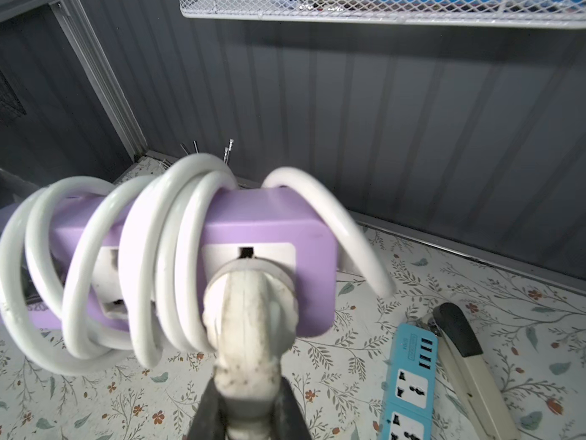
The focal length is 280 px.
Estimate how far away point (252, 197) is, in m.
0.11
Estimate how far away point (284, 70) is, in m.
0.47
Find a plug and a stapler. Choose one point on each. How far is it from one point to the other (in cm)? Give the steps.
Plug: at (244, 318), depth ≈ 8.1 cm
Stapler: at (474, 368), depth ≈ 33.9 cm
Offset in the image plane ≈ 29.8 cm
Depth offset = 33.9 − 8.1 = 25.8 cm
Distance = √(offset in the image plane² + depth offset²) = √(29.8² + 25.8²) = 39.4 cm
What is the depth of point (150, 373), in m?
0.45
